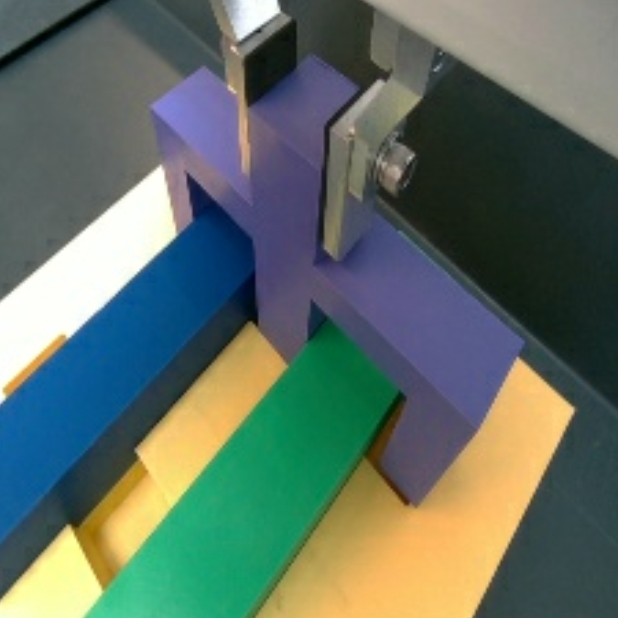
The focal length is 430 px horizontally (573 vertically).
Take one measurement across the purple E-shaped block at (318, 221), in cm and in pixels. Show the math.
True size ≈ 15.6 cm
Edges: (199, 72), (480, 425)
Apparent size = √((480 - 199)² + (425 - 72)²) = 451 px
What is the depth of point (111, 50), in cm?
39.2
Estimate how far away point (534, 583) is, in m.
0.21
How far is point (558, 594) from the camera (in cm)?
21.1
